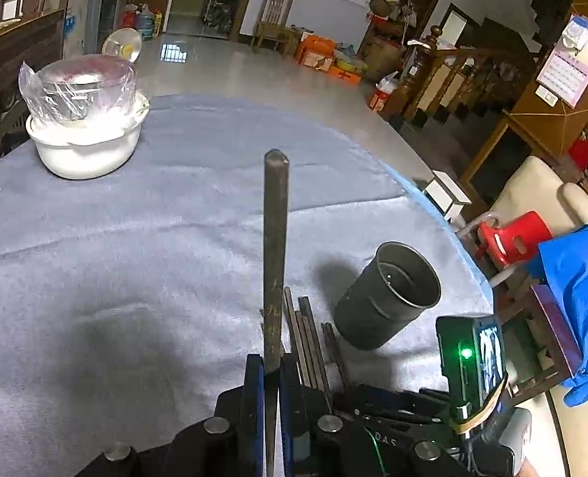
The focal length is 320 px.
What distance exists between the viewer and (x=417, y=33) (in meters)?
4.134

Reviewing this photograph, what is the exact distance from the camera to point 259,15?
3624mm

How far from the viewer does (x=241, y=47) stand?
12.004ft

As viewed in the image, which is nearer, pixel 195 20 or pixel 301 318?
pixel 301 318

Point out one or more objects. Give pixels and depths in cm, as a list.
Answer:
- round table (112, 248): 31.8 cm
- cup (388, 302): 28.5 cm

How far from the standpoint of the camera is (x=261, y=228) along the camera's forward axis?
419 mm

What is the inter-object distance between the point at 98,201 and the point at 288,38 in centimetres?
440.7

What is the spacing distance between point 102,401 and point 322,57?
4408 millimetres

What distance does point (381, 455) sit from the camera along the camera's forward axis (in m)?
0.069

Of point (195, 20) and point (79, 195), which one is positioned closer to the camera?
point (79, 195)

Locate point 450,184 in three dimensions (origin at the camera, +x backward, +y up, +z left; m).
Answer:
(-1.972, 0.399, -1.072)

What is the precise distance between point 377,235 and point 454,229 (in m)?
1.769

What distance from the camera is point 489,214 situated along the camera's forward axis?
158.0 cm

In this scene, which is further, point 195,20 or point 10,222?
point 195,20

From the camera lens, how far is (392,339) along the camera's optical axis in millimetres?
368

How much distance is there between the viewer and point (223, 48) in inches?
134.50

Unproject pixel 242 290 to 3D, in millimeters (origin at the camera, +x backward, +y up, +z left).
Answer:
(-342, -57, 57)

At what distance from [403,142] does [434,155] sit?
13.39 inches
